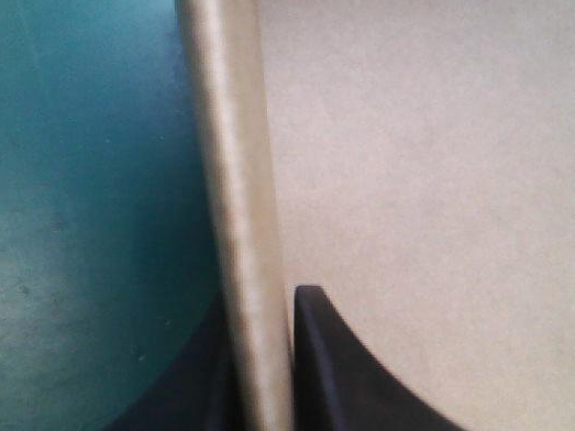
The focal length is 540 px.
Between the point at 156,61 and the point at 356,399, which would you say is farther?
the point at 156,61

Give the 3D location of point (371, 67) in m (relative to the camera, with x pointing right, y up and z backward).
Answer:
(0.024, 0.042, -0.155)

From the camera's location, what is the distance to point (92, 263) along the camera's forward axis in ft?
0.515

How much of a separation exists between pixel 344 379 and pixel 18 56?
0.123m

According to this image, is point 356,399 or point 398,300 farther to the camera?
point 398,300

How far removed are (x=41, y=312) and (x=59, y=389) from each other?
2.4cm

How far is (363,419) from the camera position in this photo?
0.235 ft

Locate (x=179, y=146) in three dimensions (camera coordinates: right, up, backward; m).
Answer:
(-0.031, 0.020, -0.154)

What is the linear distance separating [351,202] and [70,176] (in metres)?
0.081

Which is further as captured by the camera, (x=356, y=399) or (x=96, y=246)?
(x=96, y=246)

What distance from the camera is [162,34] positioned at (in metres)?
0.148

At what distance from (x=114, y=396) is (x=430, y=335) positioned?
97 mm

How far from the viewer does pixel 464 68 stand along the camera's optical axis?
0.159 metres

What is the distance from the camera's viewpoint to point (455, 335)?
0.173 meters

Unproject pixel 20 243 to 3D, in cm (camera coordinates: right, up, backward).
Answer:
(-7.6, -0.8, -15.3)

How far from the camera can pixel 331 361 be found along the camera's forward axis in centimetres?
8.7

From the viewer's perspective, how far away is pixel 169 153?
0.505 ft

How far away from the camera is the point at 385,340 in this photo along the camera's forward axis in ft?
0.557

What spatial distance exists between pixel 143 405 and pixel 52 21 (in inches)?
4.45

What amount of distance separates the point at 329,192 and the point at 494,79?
5.9 cm

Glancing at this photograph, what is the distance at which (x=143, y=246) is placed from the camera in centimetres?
15.8
